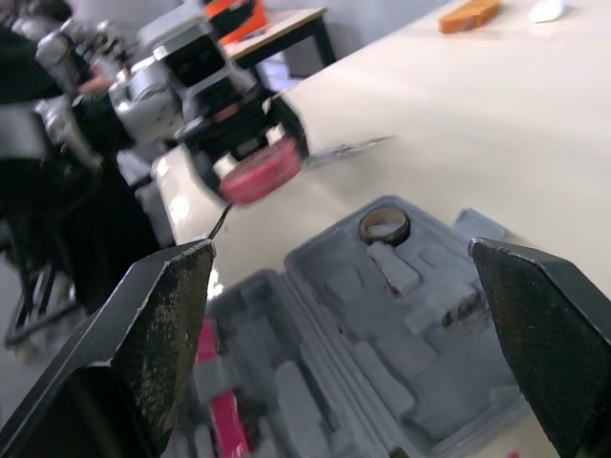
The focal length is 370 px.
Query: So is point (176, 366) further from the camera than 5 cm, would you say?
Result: yep
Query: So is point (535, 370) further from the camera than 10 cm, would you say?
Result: nope
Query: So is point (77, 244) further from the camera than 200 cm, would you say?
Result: nope
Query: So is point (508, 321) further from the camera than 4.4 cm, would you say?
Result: yep
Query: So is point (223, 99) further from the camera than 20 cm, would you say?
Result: yep
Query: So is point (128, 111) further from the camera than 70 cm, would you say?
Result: nope
